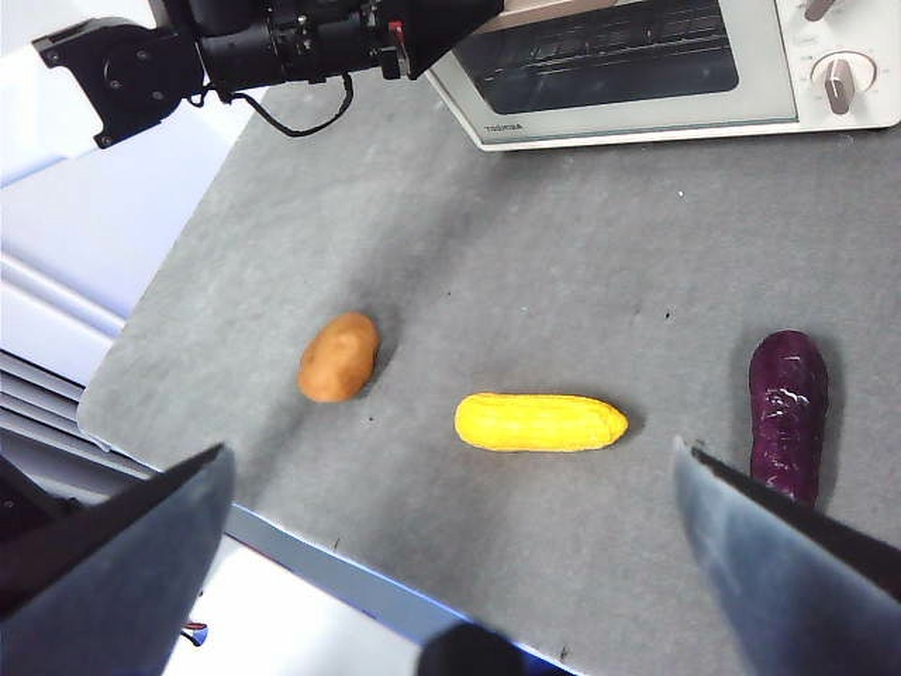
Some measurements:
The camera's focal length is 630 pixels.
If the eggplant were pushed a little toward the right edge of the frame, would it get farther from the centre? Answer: Yes.
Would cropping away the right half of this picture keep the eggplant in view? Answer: No.
